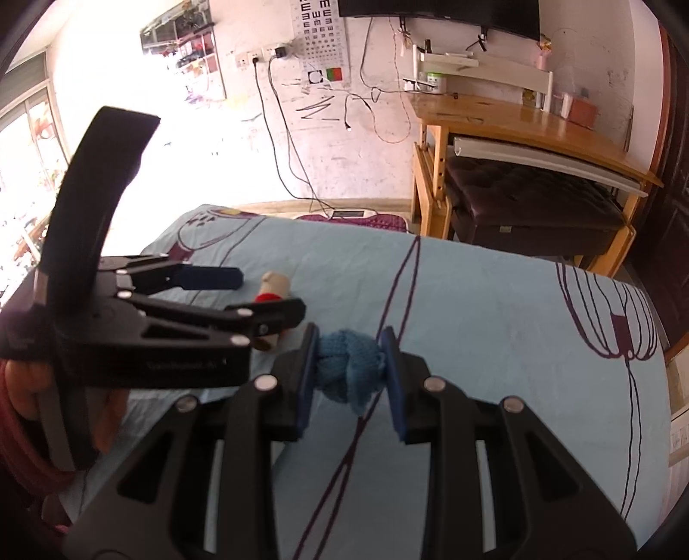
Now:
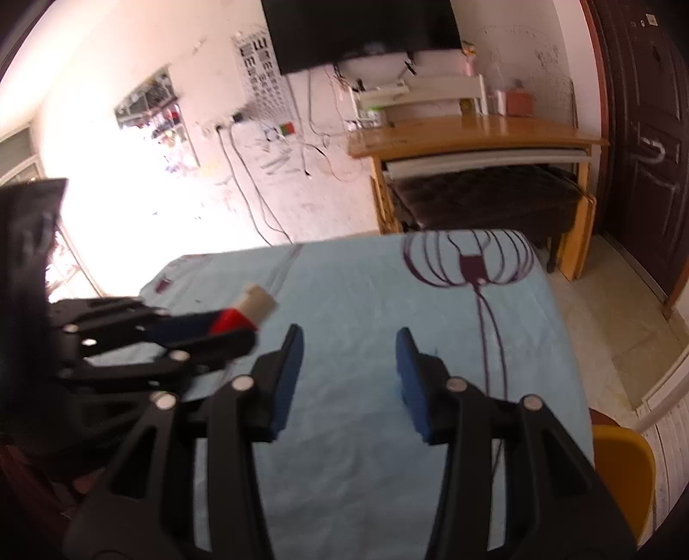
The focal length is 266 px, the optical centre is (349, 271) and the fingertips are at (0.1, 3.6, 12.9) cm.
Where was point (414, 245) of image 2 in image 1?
[571, 289]
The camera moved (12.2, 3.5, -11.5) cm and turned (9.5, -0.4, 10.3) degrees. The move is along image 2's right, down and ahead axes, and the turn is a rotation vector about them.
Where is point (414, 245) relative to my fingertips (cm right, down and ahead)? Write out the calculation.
Same point in image 1: (571, 289)
Lens distortion: too large to triangulate
Depth by eye ≈ 27.9 cm
Right of the camera ≈ 7.0 cm
Down from the camera ≈ -2.8 cm
Offset = (right, down, depth) - fingertips = (7.0, -2.8, 27.9) - (0.1, 3.6, 12.9) = (6.9, -6.4, 15.0) cm
Is that point where the fingertips would close? no
